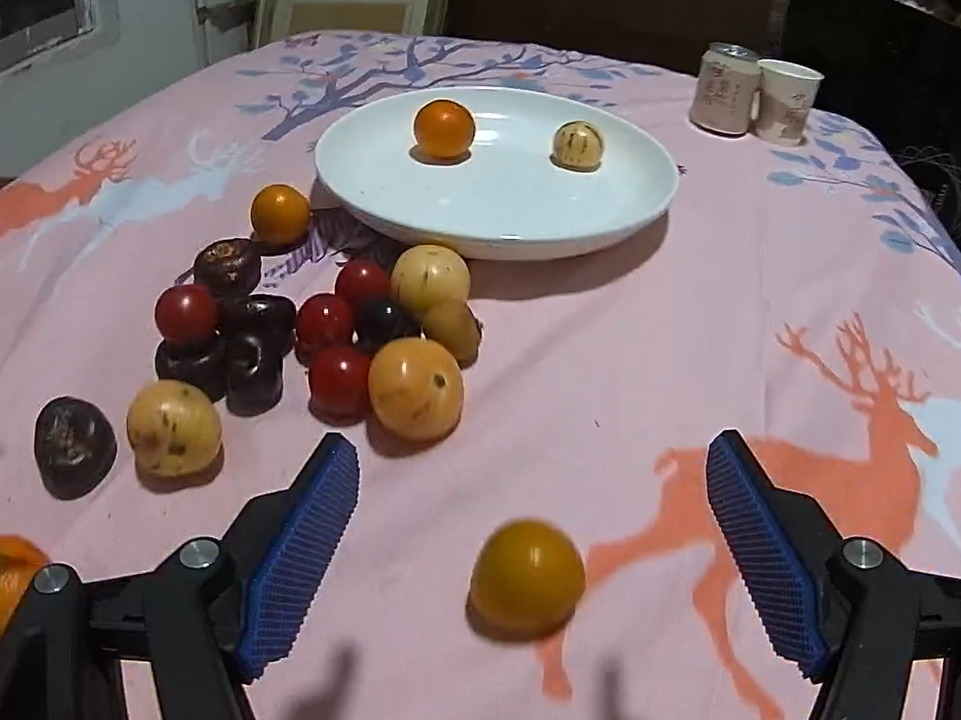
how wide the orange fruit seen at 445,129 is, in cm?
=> About 4.8 cm.
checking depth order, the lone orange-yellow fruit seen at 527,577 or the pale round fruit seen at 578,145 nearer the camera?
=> Looks like the lone orange-yellow fruit.
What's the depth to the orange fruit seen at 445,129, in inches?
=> Close to 16.0 in.
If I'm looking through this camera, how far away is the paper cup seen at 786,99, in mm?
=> Looks like 534 mm.
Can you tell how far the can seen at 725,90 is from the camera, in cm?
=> The can seen at 725,90 sits about 53.9 cm away.
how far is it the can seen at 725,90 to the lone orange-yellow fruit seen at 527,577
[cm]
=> I get 52.3 cm.
